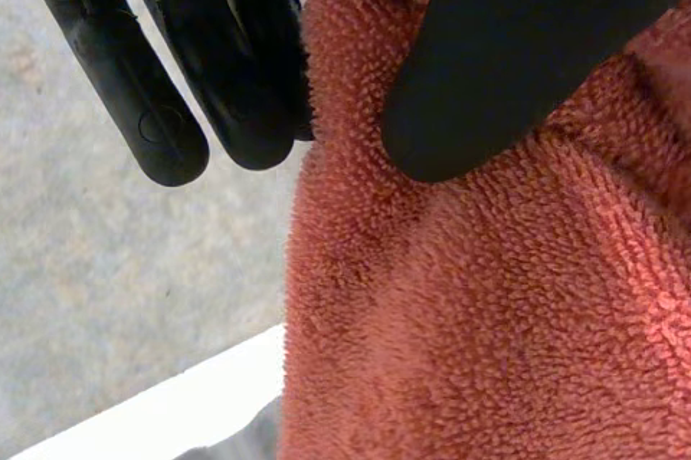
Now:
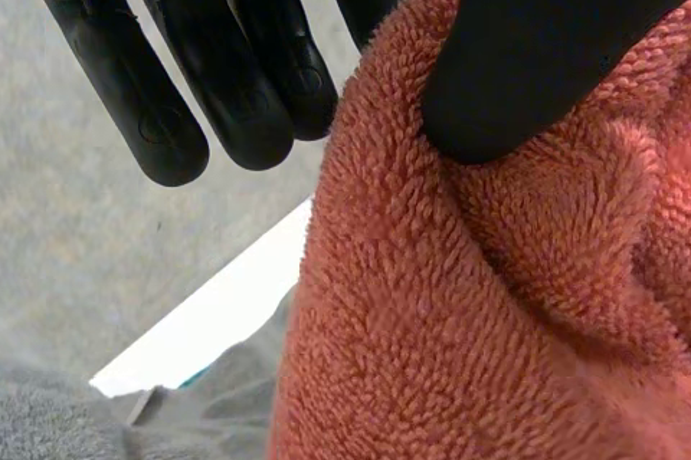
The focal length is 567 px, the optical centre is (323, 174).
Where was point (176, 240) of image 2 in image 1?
[180, 312]
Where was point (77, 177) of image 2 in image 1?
[100, 224]
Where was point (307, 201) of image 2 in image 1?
hidden
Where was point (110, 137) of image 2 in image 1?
[143, 192]
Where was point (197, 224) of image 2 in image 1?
[207, 301]
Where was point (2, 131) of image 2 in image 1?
[42, 163]
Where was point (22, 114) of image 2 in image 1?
[66, 151]
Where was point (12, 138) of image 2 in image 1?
[50, 172]
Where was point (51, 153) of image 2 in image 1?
[82, 194]
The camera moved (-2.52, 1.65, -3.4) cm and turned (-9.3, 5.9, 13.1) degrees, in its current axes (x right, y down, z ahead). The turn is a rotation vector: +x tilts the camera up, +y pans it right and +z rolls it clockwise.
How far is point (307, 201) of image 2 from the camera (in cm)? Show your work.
In image 1: hidden, so can't triangulate
Depth ≈ 78.0 cm
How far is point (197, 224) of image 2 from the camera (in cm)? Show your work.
In image 1: (207, 301)
Lens distortion: small
With the camera's turn undone = (207, 301) rotated by (9.3, -5.9, -13.1) degrees = (171, 239)
Shift in x = 171 - 197 = -26 px
Pixels from centre = 171 - 323 = -152 px
Depth = (focal length * move right - pixels from centre * move ahead) / shift = (567 * (-2.52) - (-152) * (-3.4)) / (-26) = (-1428.84 - 516.8) / (-26) = -1945.64 / (-26) = 74.8 cm
